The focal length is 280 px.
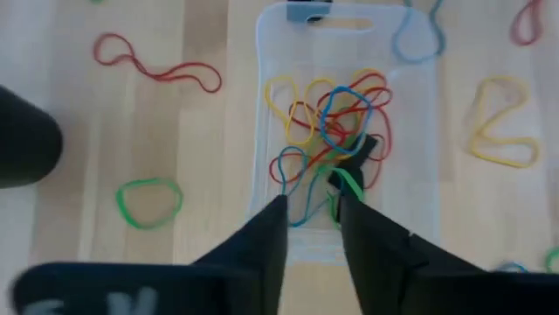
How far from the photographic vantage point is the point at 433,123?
291mm

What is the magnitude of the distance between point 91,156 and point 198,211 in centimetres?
12.7

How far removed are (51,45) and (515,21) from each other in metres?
0.509

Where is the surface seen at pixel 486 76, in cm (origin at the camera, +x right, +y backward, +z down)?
(21.7, -29.8, -9.0)

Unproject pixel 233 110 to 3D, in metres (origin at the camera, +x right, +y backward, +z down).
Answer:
(-0.050, -0.294, -0.052)

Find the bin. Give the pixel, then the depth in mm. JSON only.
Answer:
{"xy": [272, 105], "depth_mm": 294}

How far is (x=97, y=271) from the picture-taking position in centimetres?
3.5

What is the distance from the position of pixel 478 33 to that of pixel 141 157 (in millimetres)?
383

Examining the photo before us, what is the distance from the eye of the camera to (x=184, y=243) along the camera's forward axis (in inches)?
10.89

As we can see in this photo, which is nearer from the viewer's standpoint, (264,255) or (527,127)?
(264,255)

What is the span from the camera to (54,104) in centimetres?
29.7

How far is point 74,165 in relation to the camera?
288mm

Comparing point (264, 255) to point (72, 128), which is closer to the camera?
point (264, 255)

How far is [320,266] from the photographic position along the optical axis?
273 mm

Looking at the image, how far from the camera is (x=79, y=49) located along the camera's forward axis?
1.001ft

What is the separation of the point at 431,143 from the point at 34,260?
41.2cm

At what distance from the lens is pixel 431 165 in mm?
285

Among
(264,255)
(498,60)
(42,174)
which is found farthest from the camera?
(498,60)
